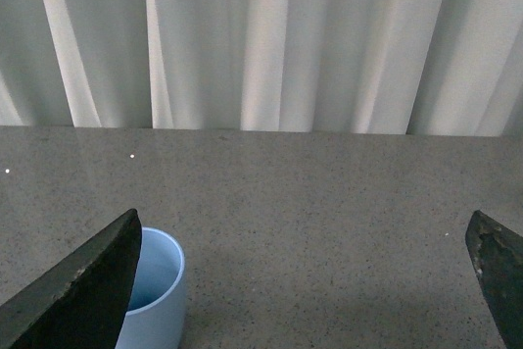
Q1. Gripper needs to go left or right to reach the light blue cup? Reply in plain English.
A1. To bring the tool in line with the light blue cup, nudge it left.

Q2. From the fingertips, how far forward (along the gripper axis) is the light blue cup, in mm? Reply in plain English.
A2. Counting only the direction the gripper points, the light blue cup is ahead of the jaw tips by 97 mm.

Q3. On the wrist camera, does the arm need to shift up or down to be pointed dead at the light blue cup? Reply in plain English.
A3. In the camera picture, the jaws need to travel toward the light blue cup by going down.

